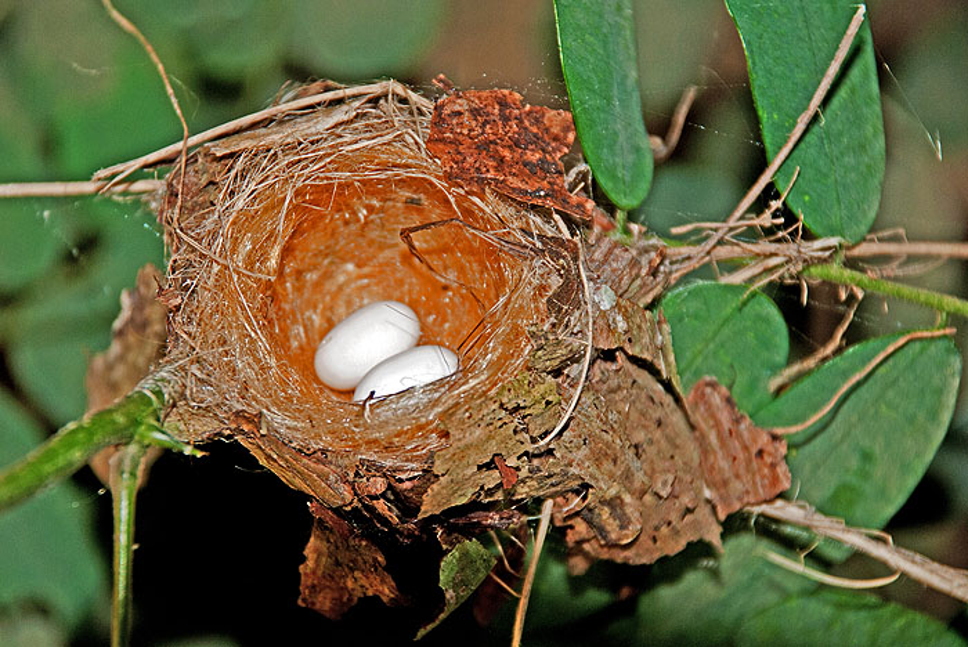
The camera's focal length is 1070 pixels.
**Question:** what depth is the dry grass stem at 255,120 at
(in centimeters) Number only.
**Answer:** 14.3

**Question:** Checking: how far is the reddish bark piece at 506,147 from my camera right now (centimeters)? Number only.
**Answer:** 13.6

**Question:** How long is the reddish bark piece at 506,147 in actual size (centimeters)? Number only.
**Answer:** 2.4

